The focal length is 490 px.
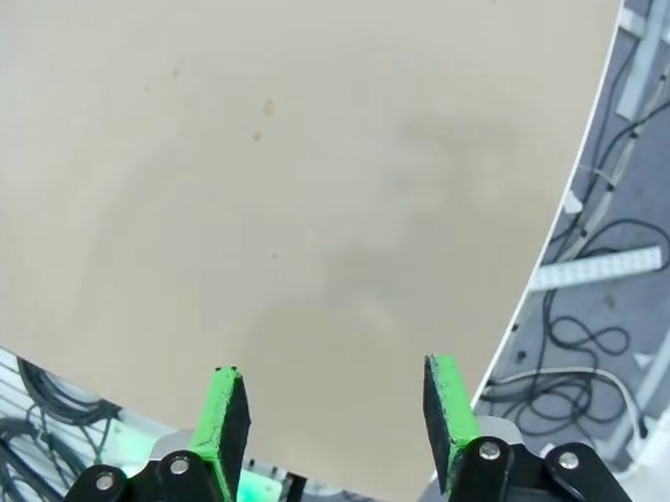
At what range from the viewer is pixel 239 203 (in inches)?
13.97

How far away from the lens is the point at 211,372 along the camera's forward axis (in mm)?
386

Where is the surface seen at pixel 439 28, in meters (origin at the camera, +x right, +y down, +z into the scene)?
(0.074, -0.158, 0.317)

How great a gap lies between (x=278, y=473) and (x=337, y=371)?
25.6 cm

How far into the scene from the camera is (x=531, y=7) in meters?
0.306

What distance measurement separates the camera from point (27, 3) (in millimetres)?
333

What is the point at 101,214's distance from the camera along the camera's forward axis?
0.366m

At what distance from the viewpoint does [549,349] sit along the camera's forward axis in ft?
4.233

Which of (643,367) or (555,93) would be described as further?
(643,367)

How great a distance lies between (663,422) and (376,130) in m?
1.443

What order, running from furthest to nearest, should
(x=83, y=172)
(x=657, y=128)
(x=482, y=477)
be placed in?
1. (x=657, y=128)
2. (x=83, y=172)
3. (x=482, y=477)

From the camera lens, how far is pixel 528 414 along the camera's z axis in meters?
1.334

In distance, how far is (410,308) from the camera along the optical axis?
360mm

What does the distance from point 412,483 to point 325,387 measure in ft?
0.405

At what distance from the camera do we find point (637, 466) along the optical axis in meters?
1.224

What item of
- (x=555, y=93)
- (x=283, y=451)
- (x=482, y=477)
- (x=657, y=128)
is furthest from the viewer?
(x=657, y=128)

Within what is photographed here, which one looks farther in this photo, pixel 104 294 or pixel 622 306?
pixel 622 306

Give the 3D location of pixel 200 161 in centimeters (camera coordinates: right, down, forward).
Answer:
(-10.0, -6.7, 35.1)

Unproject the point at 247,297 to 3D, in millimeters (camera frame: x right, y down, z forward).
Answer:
(-67, 35, 369)

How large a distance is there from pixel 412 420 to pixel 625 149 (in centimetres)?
115.6

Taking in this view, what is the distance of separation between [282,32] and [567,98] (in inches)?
8.33

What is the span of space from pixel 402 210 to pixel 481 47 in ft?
0.434

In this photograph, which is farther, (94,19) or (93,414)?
(93,414)
